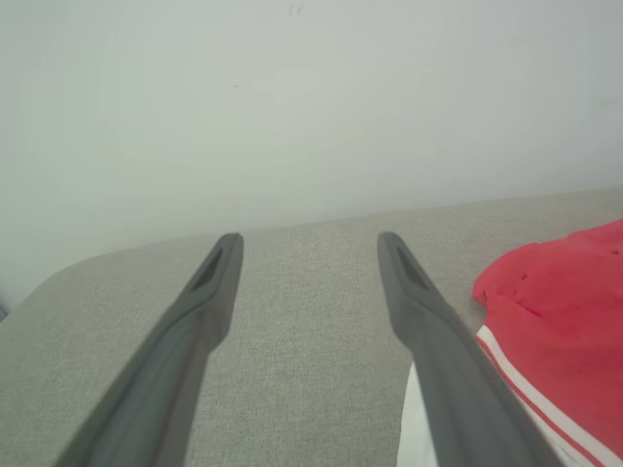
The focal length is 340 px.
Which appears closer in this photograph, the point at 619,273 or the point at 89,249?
the point at 619,273

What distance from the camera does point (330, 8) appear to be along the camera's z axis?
1.559 ft

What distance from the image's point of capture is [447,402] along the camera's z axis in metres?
0.062

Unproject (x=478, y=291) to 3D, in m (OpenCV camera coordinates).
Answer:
(0.136, 0.047, 0.273)

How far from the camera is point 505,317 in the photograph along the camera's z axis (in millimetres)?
239

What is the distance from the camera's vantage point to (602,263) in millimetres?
246

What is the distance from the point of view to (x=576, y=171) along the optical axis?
0.630 metres

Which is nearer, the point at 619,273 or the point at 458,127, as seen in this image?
the point at 619,273

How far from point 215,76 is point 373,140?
277 mm

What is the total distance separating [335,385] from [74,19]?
1.961 feet

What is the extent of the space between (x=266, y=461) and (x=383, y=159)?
0.501 meters

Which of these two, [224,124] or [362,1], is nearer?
[362,1]

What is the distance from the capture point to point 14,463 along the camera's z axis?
9.17 inches

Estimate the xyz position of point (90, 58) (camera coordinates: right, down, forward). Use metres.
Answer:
(-0.334, -0.265, 0.498)

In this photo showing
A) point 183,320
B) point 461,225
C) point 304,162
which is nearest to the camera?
point 183,320

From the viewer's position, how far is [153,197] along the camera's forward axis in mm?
628

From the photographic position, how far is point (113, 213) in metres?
0.643

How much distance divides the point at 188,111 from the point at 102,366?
0.403 metres

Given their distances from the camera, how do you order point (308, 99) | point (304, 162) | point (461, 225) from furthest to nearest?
point (304, 162) → point (308, 99) → point (461, 225)

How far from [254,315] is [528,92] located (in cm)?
57.5

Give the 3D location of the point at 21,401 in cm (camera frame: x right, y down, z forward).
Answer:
(-23.7, 13.8, 27.6)

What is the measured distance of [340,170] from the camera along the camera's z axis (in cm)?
60.9

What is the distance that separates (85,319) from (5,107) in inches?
17.02
